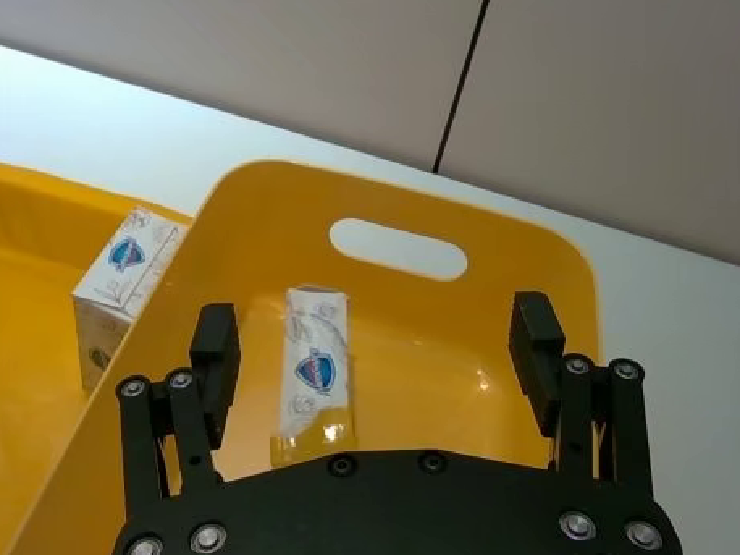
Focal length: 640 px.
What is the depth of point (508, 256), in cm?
34.4
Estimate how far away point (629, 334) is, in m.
0.43
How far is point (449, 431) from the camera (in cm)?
37.0
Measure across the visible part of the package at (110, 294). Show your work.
Real span ≈ 7.7 cm
Edge pixels: (77, 349), (159, 215)
Span in pixels = √((159 - 77)² + (349 - 215)²) = 157 px
